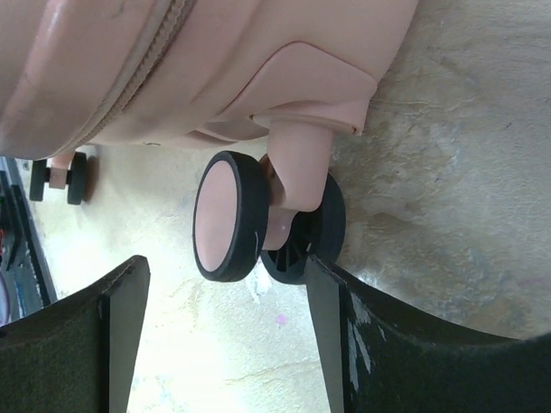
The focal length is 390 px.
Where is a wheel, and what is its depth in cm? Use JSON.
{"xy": [234, 191], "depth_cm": 14.3}
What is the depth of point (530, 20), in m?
0.127
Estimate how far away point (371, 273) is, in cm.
16.0
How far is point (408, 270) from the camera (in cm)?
14.9
